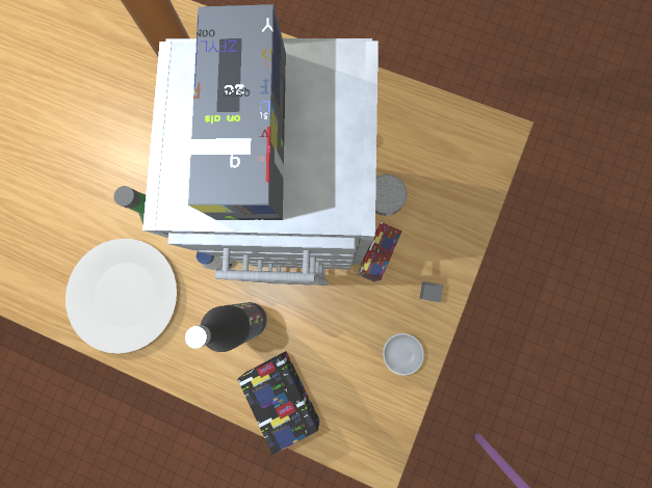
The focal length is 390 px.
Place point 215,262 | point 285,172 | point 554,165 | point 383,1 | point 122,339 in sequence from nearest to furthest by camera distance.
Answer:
1. point 285,172
2. point 215,262
3. point 122,339
4. point 554,165
5. point 383,1

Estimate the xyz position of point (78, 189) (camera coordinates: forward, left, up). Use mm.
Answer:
(885, 567, 125)

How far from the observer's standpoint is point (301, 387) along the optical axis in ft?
2.562

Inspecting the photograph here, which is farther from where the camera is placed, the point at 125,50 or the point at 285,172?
the point at 125,50

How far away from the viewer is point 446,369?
1.586 meters

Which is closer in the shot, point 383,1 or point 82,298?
point 82,298

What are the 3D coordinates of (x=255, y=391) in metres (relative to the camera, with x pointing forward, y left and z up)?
(0.751, 0.137, -0.287)

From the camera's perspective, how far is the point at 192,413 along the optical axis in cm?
161.4

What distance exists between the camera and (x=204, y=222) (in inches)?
15.61

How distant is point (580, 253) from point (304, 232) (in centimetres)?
163.6

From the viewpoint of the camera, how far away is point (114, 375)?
1649 millimetres

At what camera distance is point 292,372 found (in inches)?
30.67

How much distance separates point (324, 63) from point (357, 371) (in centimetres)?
61.0

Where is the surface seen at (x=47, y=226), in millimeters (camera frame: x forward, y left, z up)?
(878, 633, 39)

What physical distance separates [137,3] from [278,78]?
237 millimetres

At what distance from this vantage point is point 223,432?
160.0cm

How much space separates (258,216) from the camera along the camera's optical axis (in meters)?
0.374

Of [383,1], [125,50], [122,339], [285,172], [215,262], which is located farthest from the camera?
[383,1]

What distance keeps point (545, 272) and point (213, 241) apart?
1.590 meters

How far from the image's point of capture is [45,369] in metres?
1.666

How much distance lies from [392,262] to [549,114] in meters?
1.343

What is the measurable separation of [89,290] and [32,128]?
1.365 feet
